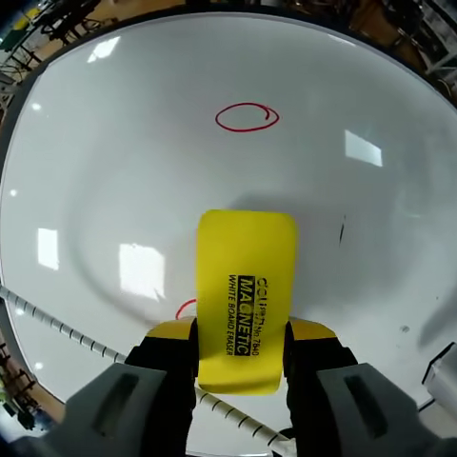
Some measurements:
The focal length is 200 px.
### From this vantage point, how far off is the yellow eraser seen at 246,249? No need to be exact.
9 cm.

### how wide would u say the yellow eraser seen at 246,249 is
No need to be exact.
4 cm.

